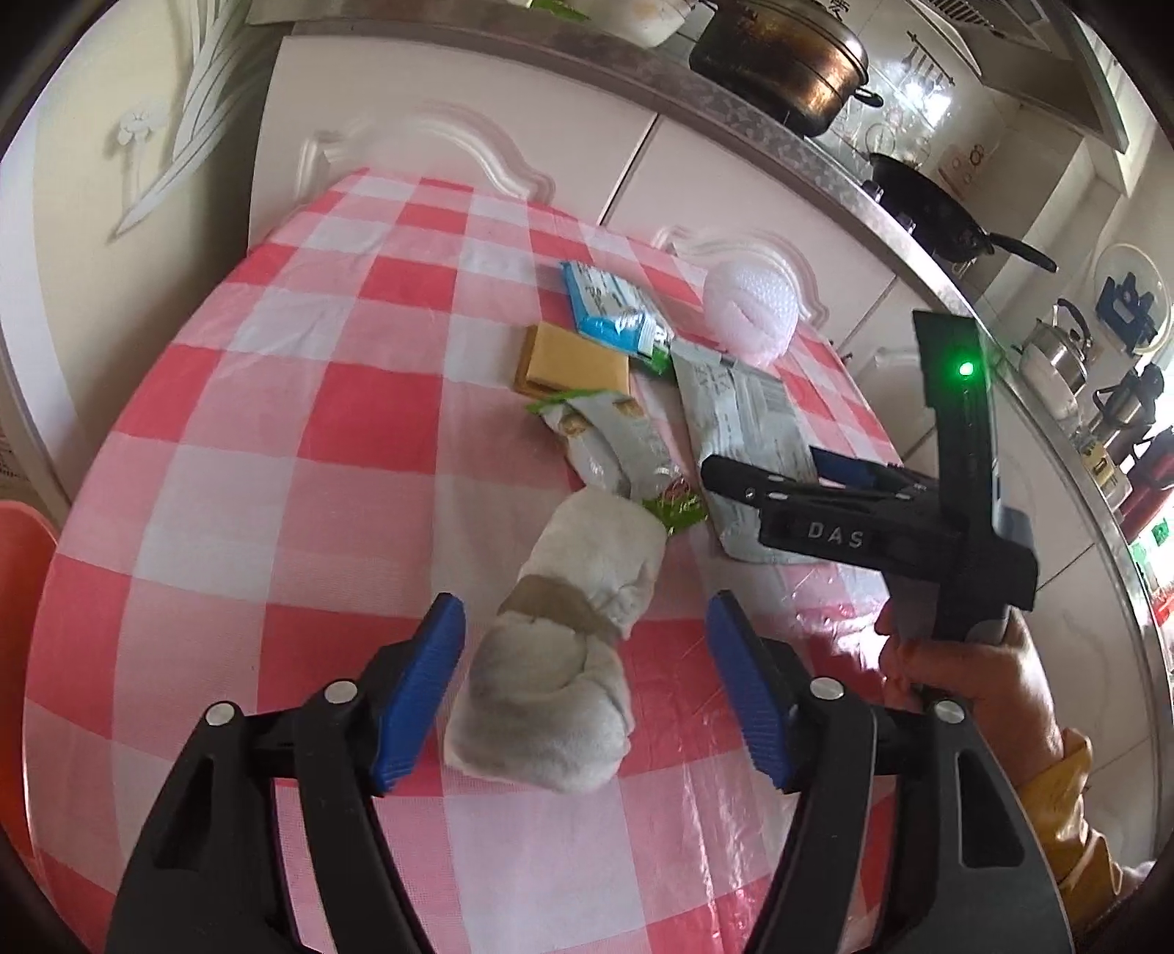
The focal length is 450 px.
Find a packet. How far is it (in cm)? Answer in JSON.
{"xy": [617, 452], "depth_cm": 18.1}
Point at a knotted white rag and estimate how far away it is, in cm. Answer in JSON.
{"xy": [544, 700], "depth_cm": 10.1}
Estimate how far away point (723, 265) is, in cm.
32.3
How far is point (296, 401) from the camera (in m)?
0.157
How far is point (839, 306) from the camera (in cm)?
54.0
